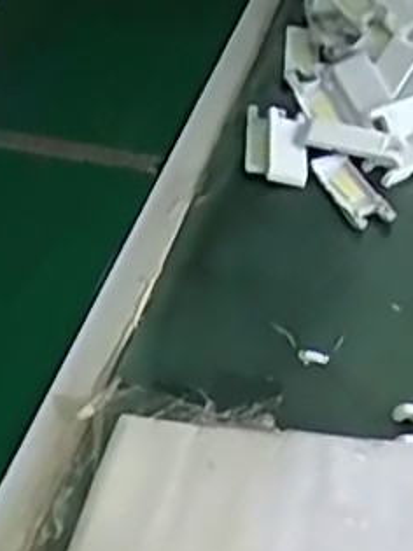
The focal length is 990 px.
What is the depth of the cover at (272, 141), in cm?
98.3
